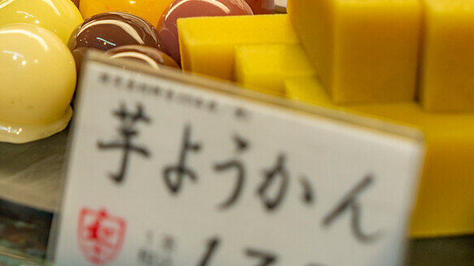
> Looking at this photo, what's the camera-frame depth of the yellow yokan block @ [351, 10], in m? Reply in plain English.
0.363 m, roughly.
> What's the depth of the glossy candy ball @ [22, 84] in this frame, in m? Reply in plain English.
0.401 m or so.
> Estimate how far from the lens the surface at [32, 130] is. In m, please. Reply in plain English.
Close to 0.414 m.
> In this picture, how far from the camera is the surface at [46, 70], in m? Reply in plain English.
Somewhere near 0.404 m.
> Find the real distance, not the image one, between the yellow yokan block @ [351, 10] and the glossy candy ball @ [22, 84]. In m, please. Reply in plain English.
Around 0.107 m, point to point.
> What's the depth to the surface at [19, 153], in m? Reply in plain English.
I'd estimate 0.407 m.
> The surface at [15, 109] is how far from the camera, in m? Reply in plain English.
About 0.407 m.
